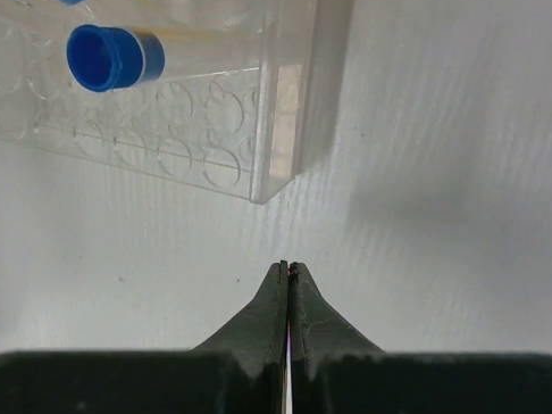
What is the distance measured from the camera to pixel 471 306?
0.560ft

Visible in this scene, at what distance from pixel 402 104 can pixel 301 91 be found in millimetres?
38

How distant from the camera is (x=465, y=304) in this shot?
0.562ft

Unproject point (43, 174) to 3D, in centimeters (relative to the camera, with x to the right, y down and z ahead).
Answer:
(-11.9, -1.6, 23.1)

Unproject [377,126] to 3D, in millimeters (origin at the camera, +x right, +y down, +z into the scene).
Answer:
(37, -29, 162)

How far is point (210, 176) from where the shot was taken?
0.195 m

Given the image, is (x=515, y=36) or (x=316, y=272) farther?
(x=316, y=272)

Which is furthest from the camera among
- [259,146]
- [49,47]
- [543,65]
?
[49,47]

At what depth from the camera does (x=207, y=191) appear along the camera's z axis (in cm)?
19.8

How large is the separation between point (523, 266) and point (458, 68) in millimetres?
76

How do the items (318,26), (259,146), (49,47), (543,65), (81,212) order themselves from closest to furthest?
(543,65) → (318,26) → (259,146) → (49,47) → (81,212)

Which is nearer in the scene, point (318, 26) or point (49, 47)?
point (318, 26)

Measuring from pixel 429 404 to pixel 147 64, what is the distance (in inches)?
3.57

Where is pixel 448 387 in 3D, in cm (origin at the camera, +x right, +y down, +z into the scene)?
(1.3, 1.3, 3.2)

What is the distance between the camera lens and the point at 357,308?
0.190 m

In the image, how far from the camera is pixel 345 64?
158 mm

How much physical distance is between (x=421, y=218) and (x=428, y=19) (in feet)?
0.229

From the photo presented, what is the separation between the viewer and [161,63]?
0.105 metres

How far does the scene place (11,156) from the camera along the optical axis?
0.235 meters

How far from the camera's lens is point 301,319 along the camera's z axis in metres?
0.094

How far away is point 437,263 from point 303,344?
107 mm

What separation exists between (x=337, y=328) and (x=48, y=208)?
7.93 inches
